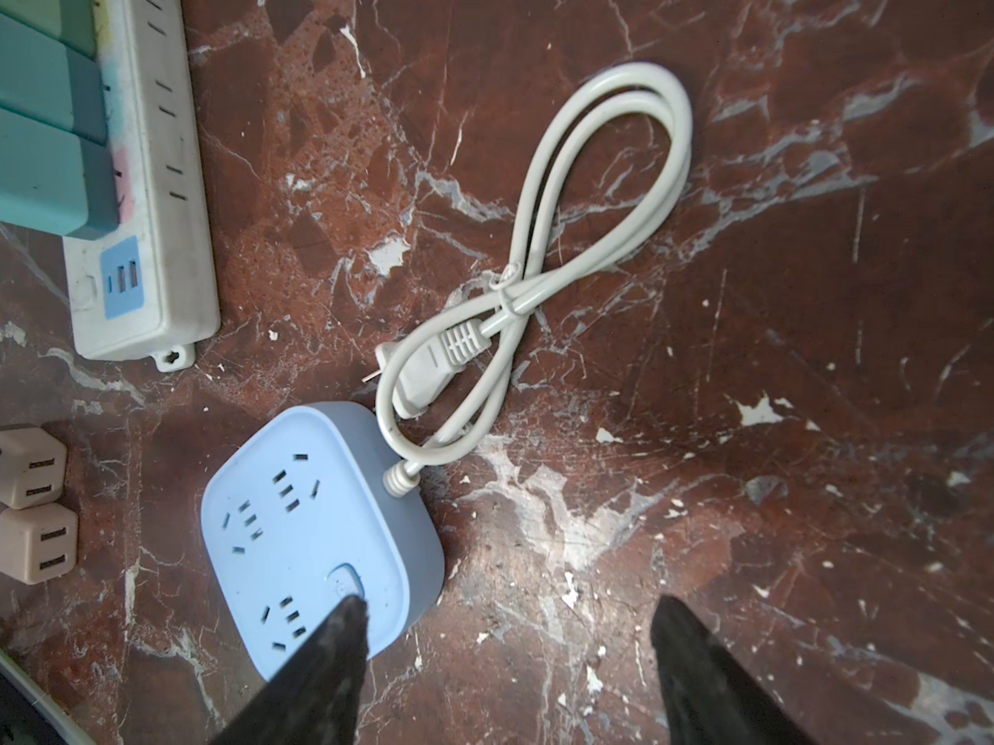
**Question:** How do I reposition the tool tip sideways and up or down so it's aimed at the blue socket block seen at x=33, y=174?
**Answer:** 20.2 cm left, 7.8 cm up

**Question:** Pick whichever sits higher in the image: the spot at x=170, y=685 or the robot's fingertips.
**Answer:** The robot's fingertips

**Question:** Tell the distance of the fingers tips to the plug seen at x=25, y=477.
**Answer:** ~35.9 cm

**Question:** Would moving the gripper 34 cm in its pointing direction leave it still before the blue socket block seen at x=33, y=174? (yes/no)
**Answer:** No

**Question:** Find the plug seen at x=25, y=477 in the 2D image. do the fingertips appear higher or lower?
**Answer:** Lower

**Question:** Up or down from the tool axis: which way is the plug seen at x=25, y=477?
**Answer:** Down

